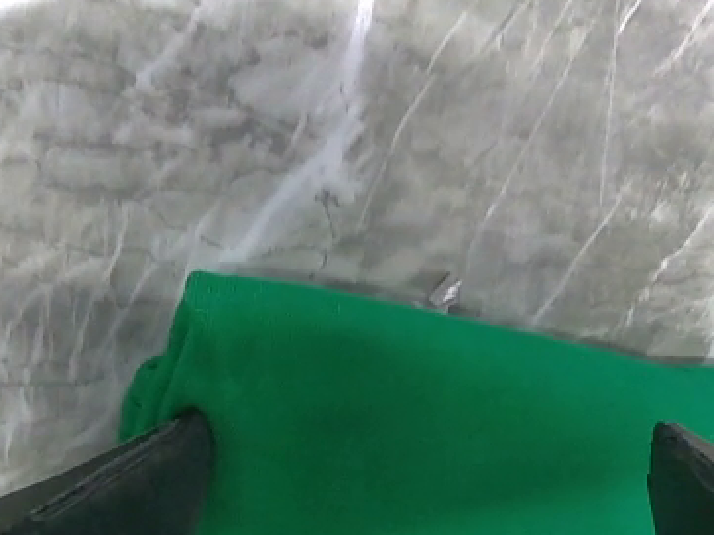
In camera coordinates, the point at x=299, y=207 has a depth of 0.160 metres.
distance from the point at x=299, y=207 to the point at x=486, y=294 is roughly 0.050 metres
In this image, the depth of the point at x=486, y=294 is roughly 0.180 metres.
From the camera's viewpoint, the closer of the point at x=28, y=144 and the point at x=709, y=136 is the point at x=28, y=144.
